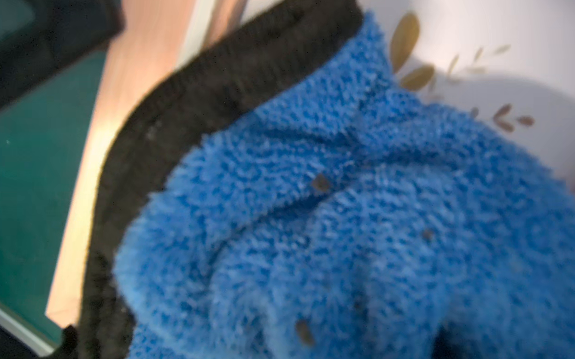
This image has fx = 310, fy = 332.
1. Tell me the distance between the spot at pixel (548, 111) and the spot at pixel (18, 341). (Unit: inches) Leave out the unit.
9.7
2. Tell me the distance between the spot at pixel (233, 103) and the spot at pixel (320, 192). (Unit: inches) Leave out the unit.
1.0
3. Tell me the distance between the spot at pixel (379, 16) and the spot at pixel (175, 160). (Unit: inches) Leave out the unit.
2.3
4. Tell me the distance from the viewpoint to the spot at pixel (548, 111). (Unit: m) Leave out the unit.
0.067
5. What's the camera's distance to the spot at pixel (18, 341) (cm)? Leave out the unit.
17.5
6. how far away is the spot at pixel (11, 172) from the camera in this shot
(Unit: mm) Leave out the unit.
149
